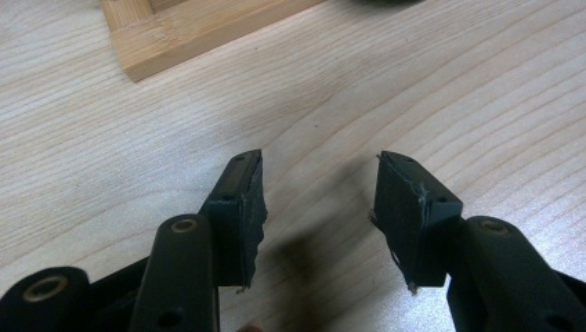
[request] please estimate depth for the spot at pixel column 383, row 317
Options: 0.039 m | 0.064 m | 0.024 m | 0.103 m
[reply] 0.103 m
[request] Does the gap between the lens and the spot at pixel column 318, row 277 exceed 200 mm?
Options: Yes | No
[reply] No
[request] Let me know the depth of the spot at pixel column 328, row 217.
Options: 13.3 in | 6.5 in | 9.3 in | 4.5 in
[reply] 4.5 in
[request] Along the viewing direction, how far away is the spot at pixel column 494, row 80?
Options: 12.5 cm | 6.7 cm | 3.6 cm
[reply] 12.5 cm
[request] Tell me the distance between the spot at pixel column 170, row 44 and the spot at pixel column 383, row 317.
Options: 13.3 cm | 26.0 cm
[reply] 13.3 cm
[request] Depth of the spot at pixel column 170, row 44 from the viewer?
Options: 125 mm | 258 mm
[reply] 125 mm
